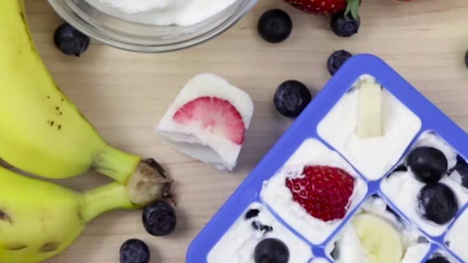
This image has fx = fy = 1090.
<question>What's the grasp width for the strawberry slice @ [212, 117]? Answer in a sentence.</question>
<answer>That'd be about 14 millimeters.</answer>
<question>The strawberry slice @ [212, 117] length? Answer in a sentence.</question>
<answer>It comes to about 27 millimeters.</answer>
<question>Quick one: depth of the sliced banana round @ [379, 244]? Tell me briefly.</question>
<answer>416 millimeters.</answer>
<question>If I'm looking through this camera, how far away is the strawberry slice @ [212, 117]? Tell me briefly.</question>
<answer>430 millimeters.</answer>
